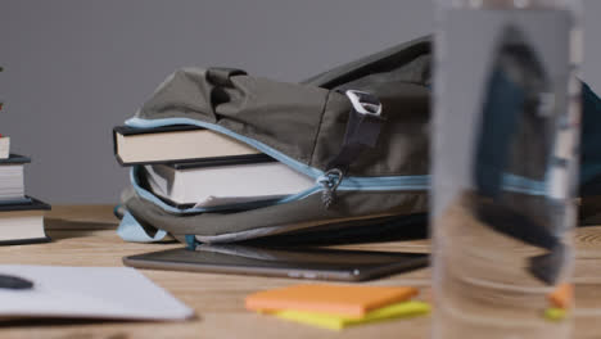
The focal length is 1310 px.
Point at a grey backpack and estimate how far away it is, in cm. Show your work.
Location: (307, 139)
Endpoints: (132, 177), (428, 123)
Size in pixels = √((428 − 132)² + (177 − 123)²) = 301 px
Actual size ≈ 24.4 cm
Distance = focal length × actual size ÷ size in pixels = 1310 × 24.4 ÷ 301 = 106.2 cm
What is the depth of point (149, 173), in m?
1.171
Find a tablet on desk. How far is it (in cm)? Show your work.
Location: (283, 261)
Endpoints: (123, 258), (426, 263)
Size in pixels = √((426 − 123)² + (263 − 258)²) = 303 px
Actual size ≈ 22.1 cm
Distance = focal length × actual size ÷ size in pixels = 1310 × 22.1 ÷ 303 = 95.5 cm
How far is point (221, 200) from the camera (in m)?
1.072
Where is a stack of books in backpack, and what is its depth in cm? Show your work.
Location: (203, 167)
Endpoints: (116, 147), (308, 188)
Size in pixels = √((308 − 116)² + (188 − 147)²) = 196 px
Actual size ≈ 16.3 cm
Distance = focal length × actual size ÷ size in pixels = 1310 × 16.3 ÷ 196 = 108.9 cm
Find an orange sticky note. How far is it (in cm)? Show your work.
Location: (329, 298)
Endpoints: (247, 301), (416, 294)
Size in pixels = √((416 − 247)² + (301 − 294)²) = 169 px
Actual size ≈ 10.5 cm
Distance = focal length × actual size ÷ size in pixels = 1310 × 10.5 ÷ 169 = 81.4 cm
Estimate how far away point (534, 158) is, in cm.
70.8
